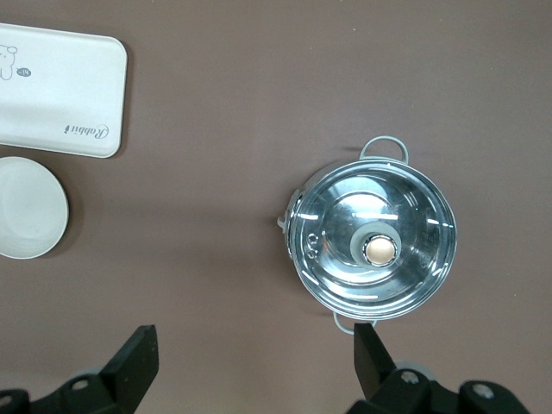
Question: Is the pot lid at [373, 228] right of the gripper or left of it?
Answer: right

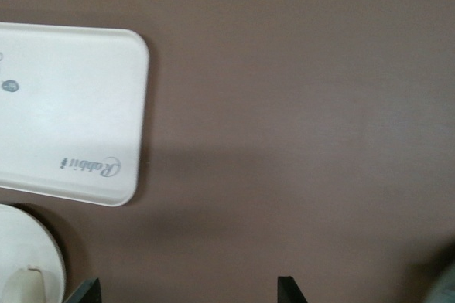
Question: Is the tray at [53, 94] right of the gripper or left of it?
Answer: left

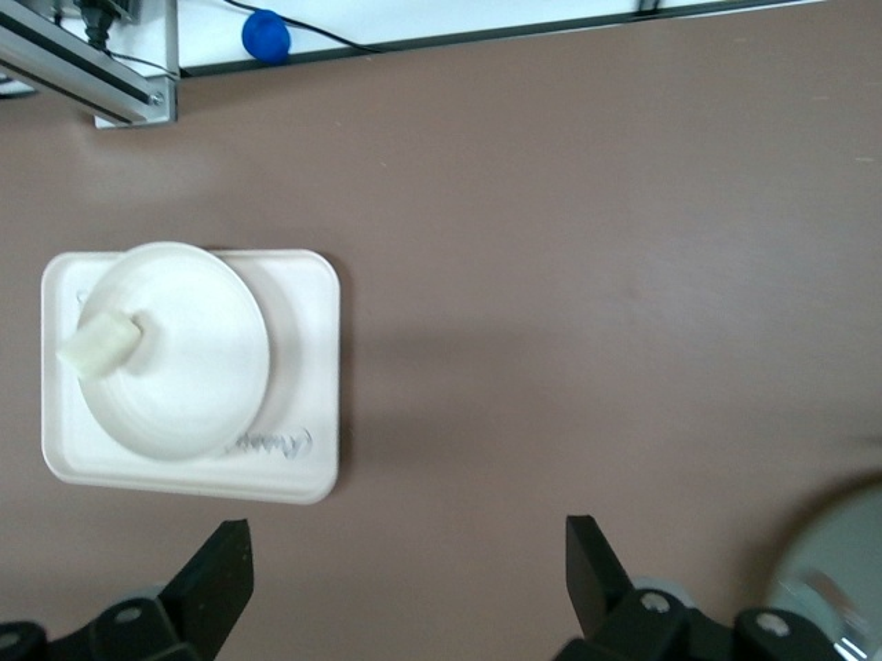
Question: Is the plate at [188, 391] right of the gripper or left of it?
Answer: left

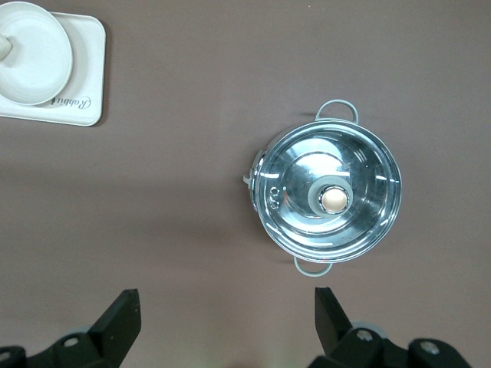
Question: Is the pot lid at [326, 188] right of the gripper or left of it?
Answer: right

